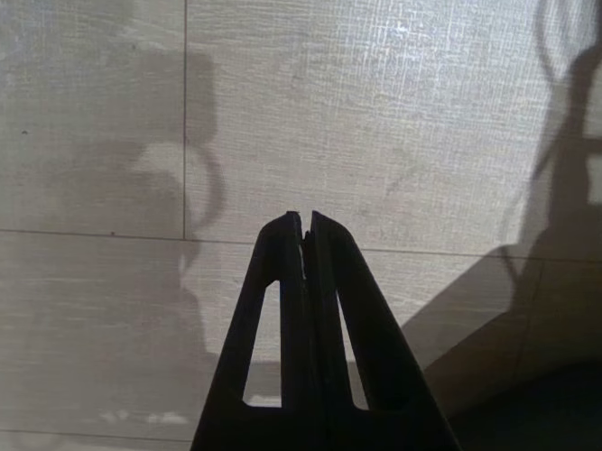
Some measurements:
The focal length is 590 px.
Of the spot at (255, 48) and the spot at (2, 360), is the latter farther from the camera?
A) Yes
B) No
A
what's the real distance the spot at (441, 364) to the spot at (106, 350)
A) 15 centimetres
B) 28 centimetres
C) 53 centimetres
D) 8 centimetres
B
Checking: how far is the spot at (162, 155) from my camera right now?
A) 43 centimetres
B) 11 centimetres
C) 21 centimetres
A
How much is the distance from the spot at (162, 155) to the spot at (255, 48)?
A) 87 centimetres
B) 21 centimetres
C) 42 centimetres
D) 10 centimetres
D
